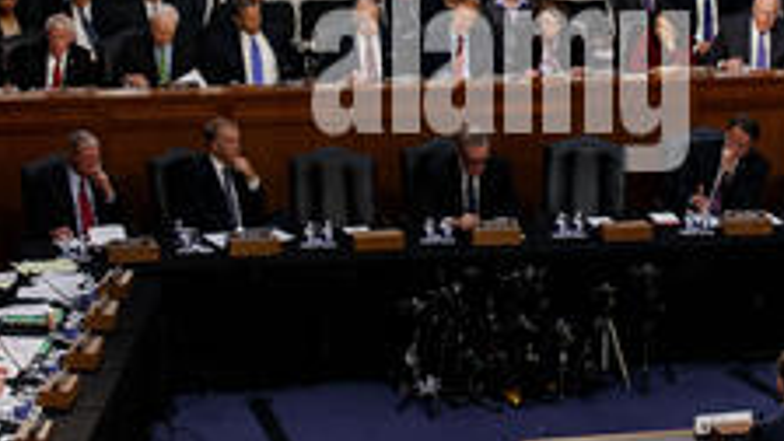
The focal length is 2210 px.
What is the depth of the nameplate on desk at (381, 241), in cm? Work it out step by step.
Opposite edges: (351, 241), (407, 239)
Physical span ≈ 31.7 cm
Span in pixels = √((407 - 351)² + (241 - 239)²) = 56 px
Distance = focal length · physical span / span in pixels = 2210 · 31.7 / 56 = 1251.0 cm
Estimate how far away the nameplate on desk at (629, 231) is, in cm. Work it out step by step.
Opposite edges: (598, 232), (654, 230)
Physical span ≈ 32.5 cm
Span in pixels = √((654 - 598)² + (232 - 230)²) = 56 px
Distance = focal length · physical span / span in pixels = 2210 · 32.5 / 56 = 1282.6 cm
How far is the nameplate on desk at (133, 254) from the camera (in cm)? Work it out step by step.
Opposite edges: (107, 254), (161, 249)
Physical span ≈ 30.1 cm
Span in pixels = √((161 - 107)² + (254 - 249)²) = 54 px
Distance = focal length · physical span / span in pixels = 2210 · 30.1 / 54 = 1231.9 cm
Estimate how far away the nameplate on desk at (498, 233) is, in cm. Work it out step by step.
Opposite edges: (471, 234), (523, 233)
Physical span ≈ 30.3 cm
Span in pixels = √((523 - 471)² + (234 - 233)²) = 52 px
Distance = focal length · physical span / span in pixels = 2210 · 30.3 / 52 = 1287.8 cm
